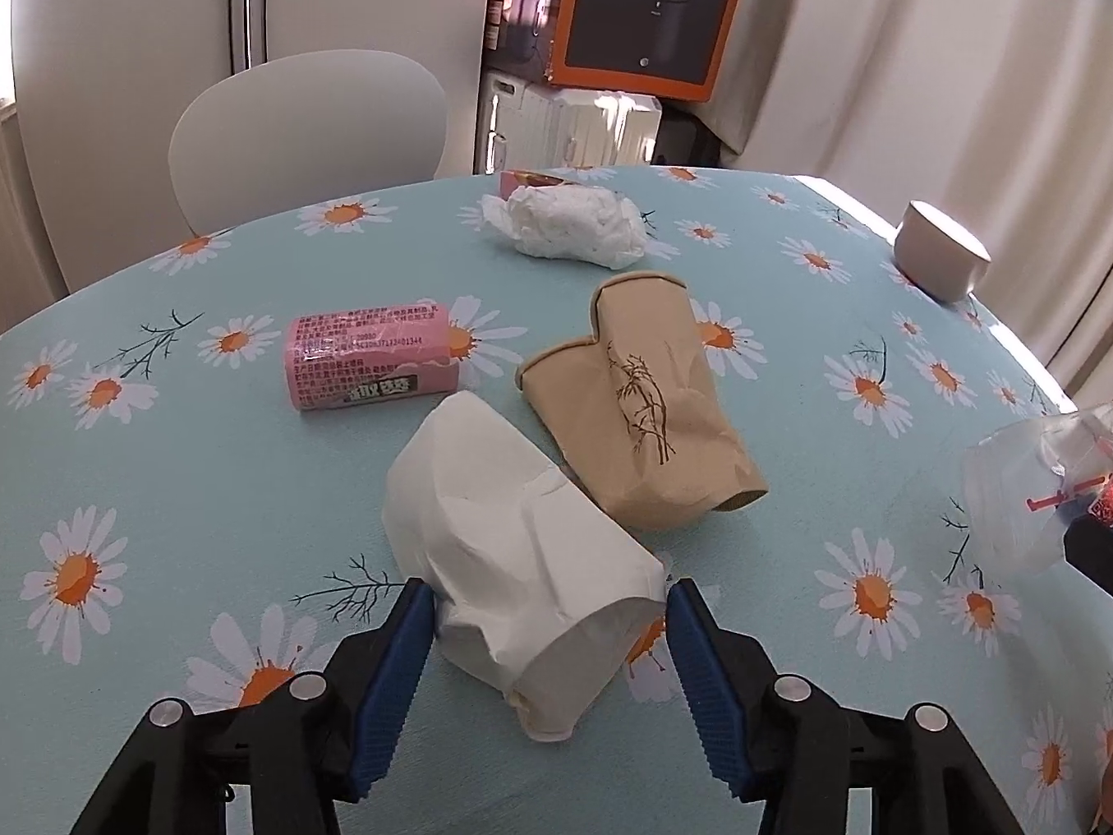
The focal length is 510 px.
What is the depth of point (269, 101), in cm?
45.9
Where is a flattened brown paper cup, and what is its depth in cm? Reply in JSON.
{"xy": [647, 412], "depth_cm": 14.1}
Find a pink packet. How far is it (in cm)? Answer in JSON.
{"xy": [368, 359], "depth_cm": 16.5}
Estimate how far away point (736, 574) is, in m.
0.16
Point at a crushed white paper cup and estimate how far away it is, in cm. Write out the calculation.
Pixel: (516, 536)
Opposite edges: (438, 641), (579, 489)
Apparent span = √((579 − 438)² + (641 − 489)²) = 207 px
Real span ≈ 4.9 cm
Depth = focal length × real span ÷ apparent span = 510 × 4.9 ÷ 207 = 12.1 cm
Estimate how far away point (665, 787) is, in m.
0.12
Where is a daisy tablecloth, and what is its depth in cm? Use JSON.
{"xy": [138, 462], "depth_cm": 15.3}
